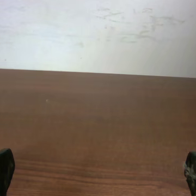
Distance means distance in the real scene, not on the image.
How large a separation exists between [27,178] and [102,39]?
44.7 centimetres

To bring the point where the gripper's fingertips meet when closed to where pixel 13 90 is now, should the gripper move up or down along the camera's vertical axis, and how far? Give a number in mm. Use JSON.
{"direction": "up", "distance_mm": 57}

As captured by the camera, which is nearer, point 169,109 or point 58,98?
point 169,109

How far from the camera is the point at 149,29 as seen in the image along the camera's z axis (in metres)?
0.54

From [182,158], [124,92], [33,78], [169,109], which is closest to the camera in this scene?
[182,158]

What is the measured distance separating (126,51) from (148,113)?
0.25 m

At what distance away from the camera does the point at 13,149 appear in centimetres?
31.8

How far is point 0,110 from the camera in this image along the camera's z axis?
418 mm

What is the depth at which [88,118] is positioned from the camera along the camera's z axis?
402 millimetres

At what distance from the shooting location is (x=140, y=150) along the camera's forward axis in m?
0.33

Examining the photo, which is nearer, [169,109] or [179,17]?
[169,109]

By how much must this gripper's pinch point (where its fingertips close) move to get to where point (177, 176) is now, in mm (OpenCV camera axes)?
(125, 91, 183)

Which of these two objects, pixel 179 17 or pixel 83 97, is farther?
pixel 179 17

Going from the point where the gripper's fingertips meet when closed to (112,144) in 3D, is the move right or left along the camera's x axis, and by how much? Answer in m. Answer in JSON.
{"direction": "right", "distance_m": 0.026}

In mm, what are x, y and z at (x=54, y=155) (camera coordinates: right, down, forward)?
(-76, 101, 308)

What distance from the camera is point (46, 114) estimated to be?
0.41 m

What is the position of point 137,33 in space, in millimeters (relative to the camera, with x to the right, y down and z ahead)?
(124, -203, 552)

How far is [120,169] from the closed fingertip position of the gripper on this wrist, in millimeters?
212

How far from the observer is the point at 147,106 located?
0.45 m

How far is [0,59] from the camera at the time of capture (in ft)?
2.03

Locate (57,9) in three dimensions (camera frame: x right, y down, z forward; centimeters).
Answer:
(-12.3, -26.6, 52.9)

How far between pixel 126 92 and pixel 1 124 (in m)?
0.32

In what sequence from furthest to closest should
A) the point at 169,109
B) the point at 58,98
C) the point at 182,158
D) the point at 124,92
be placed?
the point at 124,92, the point at 58,98, the point at 169,109, the point at 182,158

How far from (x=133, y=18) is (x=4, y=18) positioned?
1.309ft

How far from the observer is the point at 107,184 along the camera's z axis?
0.26 meters

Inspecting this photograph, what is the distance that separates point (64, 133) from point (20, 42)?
390 millimetres

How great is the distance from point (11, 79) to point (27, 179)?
15.04 inches
